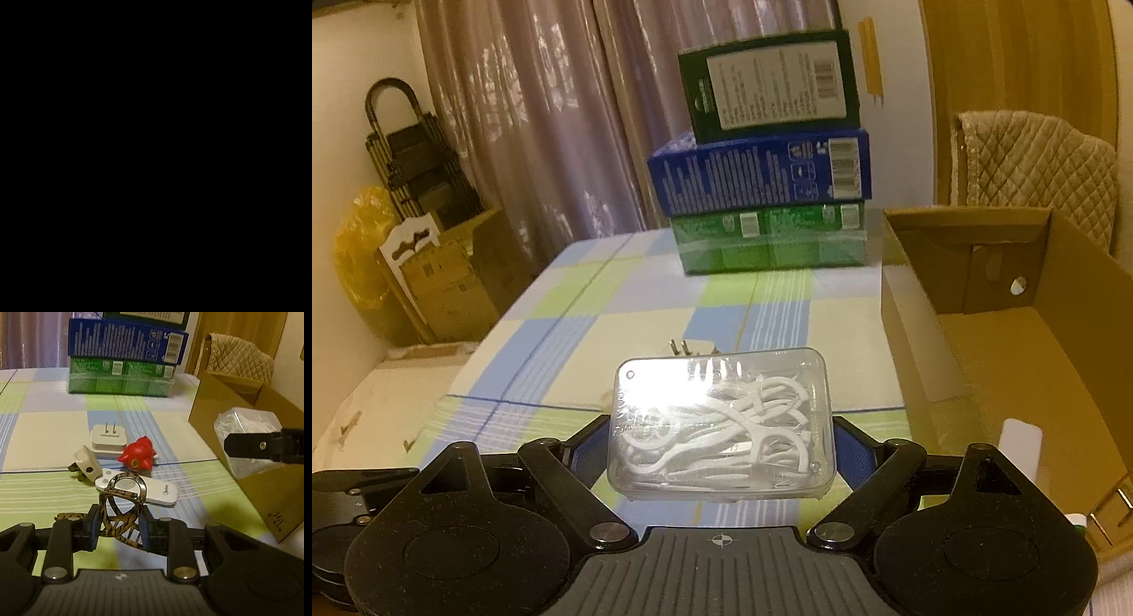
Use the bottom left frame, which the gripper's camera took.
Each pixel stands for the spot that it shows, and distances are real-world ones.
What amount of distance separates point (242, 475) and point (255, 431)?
4.0cm

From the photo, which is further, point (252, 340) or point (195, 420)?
point (252, 340)

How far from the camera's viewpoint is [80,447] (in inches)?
14.10

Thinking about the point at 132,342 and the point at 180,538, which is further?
the point at 132,342

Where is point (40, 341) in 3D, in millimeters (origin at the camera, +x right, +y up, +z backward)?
(-691, 791, -1130)

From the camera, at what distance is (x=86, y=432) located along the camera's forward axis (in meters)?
0.392

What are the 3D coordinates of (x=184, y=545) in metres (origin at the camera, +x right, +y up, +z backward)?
(0.013, -0.031, -0.081)

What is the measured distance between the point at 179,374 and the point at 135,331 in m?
0.363

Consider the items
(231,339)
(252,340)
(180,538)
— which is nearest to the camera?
(180,538)

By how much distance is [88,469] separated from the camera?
0.949ft

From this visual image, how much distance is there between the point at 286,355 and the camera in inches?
32.59

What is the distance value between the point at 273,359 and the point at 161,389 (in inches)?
26.96

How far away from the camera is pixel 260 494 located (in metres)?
0.331

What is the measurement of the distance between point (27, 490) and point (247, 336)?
0.951 metres

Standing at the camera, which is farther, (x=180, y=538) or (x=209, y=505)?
(x=209, y=505)

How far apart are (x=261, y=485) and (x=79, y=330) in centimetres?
45.8

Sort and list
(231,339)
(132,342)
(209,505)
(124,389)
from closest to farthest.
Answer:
(209,505), (132,342), (124,389), (231,339)

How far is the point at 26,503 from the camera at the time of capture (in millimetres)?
251

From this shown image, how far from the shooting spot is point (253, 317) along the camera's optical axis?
2.310 ft

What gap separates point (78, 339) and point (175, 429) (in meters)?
0.286

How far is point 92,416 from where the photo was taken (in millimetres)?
437

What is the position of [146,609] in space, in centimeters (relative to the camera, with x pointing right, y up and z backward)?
(0.0, -3.7, -4.8)

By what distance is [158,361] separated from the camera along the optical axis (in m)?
0.498
